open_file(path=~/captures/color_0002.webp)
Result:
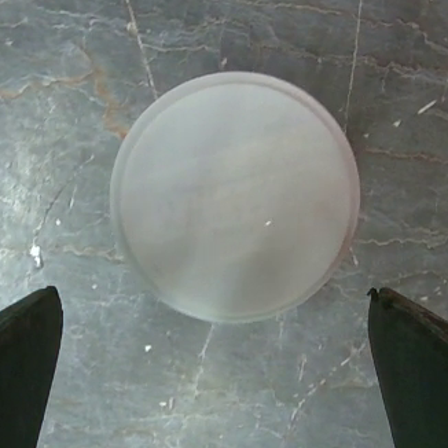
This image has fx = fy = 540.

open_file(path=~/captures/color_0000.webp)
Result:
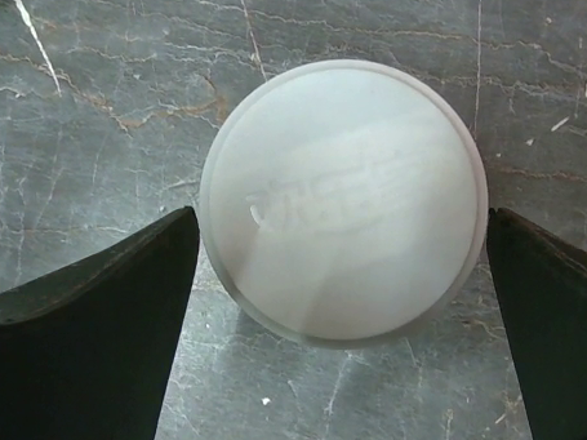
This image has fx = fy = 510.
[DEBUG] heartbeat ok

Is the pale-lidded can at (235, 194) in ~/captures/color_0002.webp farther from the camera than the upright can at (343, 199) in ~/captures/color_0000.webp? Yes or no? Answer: Yes
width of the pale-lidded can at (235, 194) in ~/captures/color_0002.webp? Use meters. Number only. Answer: 0.065
